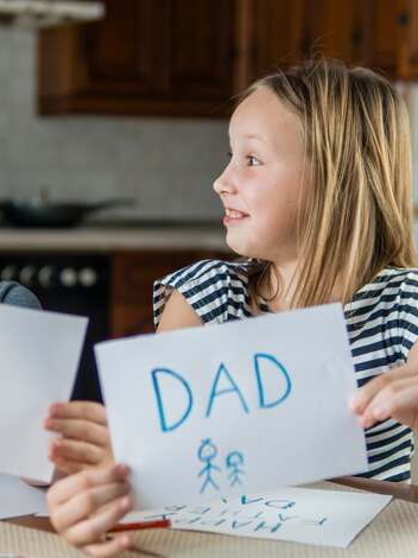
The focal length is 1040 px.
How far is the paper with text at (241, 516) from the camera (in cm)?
97.1
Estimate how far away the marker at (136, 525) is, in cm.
93.2
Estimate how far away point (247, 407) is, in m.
0.868
